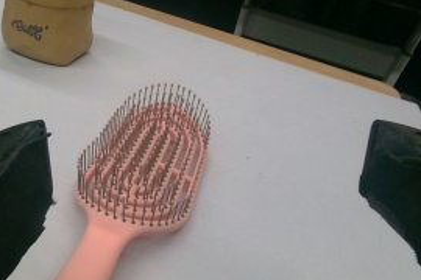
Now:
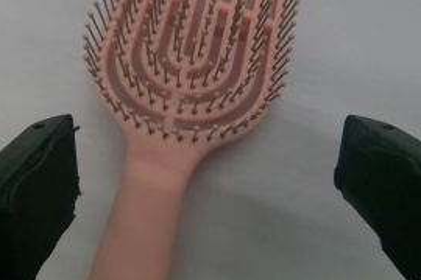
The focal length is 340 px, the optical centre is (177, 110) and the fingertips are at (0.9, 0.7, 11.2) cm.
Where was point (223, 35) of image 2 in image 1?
[159, 178]
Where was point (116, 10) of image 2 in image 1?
[98, 158]
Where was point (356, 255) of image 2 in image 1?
out of view
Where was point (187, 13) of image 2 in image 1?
[139, 164]
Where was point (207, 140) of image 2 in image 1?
[141, 225]
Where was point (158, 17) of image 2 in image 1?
[121, 164]
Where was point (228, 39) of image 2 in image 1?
[161, 180]
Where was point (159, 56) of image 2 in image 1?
[119, 181]
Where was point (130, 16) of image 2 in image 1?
[105, 162]
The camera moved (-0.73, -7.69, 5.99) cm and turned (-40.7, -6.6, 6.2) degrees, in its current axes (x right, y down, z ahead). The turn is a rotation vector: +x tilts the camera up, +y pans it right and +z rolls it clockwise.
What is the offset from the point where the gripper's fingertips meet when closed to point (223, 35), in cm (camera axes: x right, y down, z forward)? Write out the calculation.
In image 1: (159, 178)
Lens distortion: small
Corrected for the turn = (159, 178) rotated by (40.7, 6.6, -6.2) degrees = (194, -82)
Shift in y = -82 - 35 = -117 px
Pixels from centre = -82 - 110 = -192 px
Depth = (focal length · move down - pixels from centre · move ahead) / shift = (340 · (-7.69) - (-192) · 5.99) / (-117) = (-2614.6 - (-1150.08)) / (-117) = -1464.52 / (-117) = 12.5 cm
Right of the camera = (x - centre x) · depth / focal length = (223 - 177) · 12.5 / 340 = 1.7 cm
Down from the camera = (y - centre y) · depth / focal length = (35 - 110) · 12.5 / 340 = -2.8 cm
Offset = (right, down, depth) - fingertips = (1.7, -2.8, 12.5) - (0.9, 0.7, 11.2) = (0.8, -3.5, 1.3) cm
Is that point where the fingertips would close? no
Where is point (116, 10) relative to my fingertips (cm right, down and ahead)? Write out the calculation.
In image 1: (98, 158)
Lens distortion: small
Corrected for the turn = (98, 158) rotated by (40.7, 6.6, -6.2) degrees = (122, -98)
Shift in y = -98 - 10 = -108 px
Pixels from centre = -98 - 110 = -208 px
Depth = (focal length · move down - pixels from centre · move ahead) / shift = (340 · (-7.69) - (-208) · 5.99) / (-108) = (-2614.6 - (-1245.92)) / (-108) = -1368.68 / (-108) = 12.7 cm
Right of the camera = (x - centre x) · depth / focal length = (116 - 177) · 12.7 / 340 = -2.3 cm
Down from the camera = (y - centre y) · depth / focal length = (10 - 110) · 12.7 / 340 = -3.7 cm
Offset = (right, down, depth) - fingertips = (-2.3, -3.7, 12.7) - (0.9, 0.7, 11.2) = (-3.2, -4.4, 1.5) cm
Is that point where the fingertips would close? no
